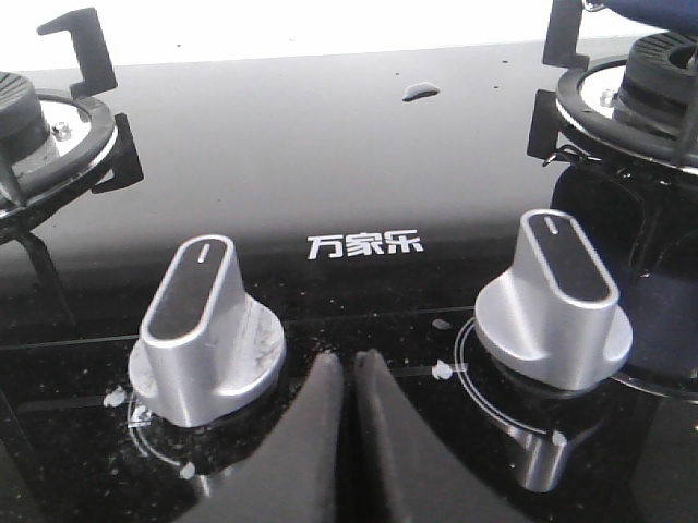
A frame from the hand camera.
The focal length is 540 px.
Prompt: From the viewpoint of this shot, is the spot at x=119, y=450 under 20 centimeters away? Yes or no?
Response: Yes

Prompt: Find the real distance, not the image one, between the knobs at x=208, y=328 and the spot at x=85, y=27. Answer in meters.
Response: 0.281 meters or so.

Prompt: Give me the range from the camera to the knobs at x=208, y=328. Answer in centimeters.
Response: Somewhere near 12.8 centimeters.

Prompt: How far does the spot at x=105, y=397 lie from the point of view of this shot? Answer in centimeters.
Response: Looks like 16.7 centimeters.

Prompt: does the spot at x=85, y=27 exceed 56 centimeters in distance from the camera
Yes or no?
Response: No

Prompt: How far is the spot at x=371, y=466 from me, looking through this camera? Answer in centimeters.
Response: Approximately 7.7 centimeters.

